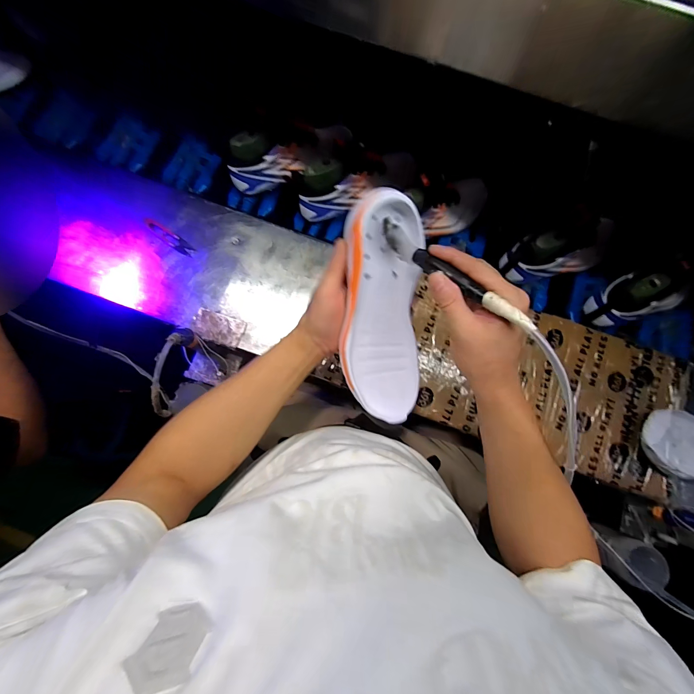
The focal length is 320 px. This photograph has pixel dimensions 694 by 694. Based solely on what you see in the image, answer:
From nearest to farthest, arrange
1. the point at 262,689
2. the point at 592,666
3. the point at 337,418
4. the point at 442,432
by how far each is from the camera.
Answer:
1. the point at 262,689
2. the point at 592,666
3. the point at 337,418
4. the point at 442,432

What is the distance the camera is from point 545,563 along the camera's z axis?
30.3cm

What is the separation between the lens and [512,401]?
290mm

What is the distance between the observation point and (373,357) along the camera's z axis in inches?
15.21

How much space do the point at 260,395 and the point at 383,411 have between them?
0.146 metres

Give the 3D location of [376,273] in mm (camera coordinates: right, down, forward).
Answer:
(34, -84, 366)

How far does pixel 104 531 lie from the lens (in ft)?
0.783

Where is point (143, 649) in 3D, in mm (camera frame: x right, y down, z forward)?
(-98, 146, 154)

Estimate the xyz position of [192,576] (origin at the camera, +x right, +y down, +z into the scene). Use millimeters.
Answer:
(-94, 139, 193)

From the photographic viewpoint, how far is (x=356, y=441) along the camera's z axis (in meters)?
0.396

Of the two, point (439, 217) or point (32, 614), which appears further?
point (439, 217)

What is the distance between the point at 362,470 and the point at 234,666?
19.5 cm

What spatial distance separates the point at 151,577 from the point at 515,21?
712mm

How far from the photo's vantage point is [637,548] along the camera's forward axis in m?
0.564

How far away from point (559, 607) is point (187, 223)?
0.707 m

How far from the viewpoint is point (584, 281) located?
620mm

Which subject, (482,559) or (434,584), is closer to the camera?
(434,584)

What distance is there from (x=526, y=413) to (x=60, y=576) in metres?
0.361

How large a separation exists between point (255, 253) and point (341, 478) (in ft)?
1.372

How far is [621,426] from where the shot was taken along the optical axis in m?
0.528

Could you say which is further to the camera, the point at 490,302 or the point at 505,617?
the point at 490,302

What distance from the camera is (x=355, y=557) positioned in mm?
238

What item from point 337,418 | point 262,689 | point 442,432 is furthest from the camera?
point 442,432
